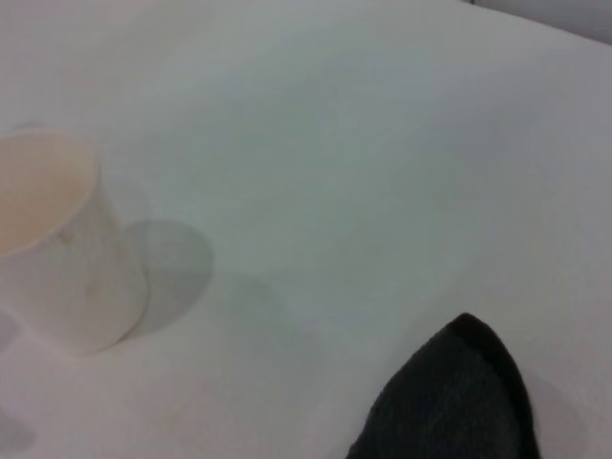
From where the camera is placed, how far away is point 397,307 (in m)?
0.268

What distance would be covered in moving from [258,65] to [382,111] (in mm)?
105

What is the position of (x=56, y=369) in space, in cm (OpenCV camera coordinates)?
(-12.0, 6.5, 27.4)

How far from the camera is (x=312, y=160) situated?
339 millimetres

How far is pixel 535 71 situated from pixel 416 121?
0.083m

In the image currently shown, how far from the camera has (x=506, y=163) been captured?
315mm

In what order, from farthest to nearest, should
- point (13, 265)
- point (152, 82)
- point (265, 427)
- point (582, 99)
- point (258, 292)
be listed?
point (152, 82) → point (582, 99) → point (258, 292) → point (265, 427) → point (13, 265)

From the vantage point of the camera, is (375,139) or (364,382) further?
(375,139)

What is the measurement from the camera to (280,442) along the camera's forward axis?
23.6 cm

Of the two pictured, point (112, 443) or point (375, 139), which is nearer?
point (112, 443)

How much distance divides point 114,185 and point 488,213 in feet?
0.711

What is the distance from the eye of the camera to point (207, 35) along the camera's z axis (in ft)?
1.460

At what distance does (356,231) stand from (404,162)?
5.6 centimetres

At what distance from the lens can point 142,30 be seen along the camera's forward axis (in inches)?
18.37

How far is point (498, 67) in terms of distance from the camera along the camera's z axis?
36.7cm

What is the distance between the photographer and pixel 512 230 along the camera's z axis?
28.6cm

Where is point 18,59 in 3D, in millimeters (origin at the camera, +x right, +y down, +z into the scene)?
(-234, -137, 466)

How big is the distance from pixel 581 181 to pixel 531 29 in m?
0.141

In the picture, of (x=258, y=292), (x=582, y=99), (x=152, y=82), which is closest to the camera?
(x=258, y=292)

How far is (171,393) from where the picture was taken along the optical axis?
257 millimetres

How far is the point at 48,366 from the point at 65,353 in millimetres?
11

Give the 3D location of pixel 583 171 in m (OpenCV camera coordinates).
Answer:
(0.140, -0.031, 0.302)
